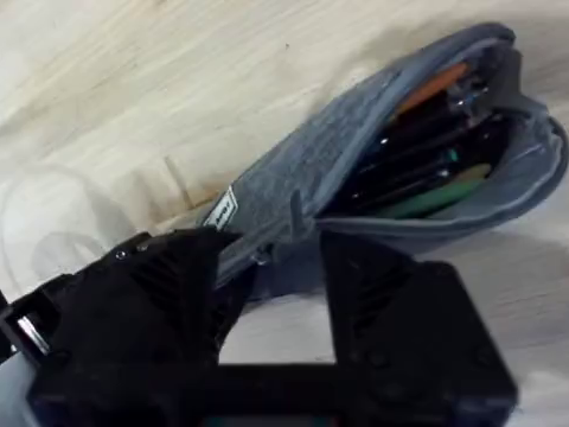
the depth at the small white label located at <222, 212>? 27.8 cm or so.
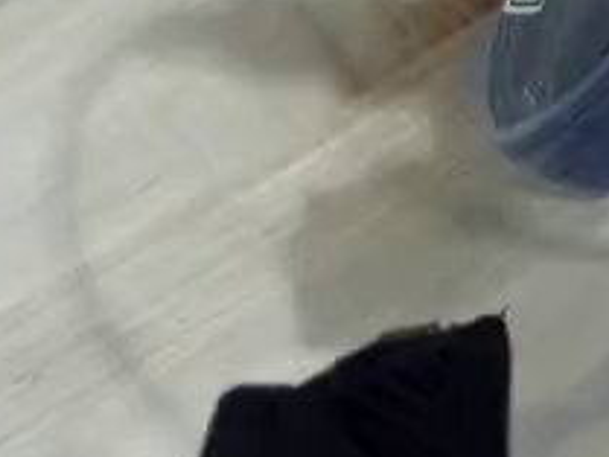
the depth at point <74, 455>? 42.0 cm or so.
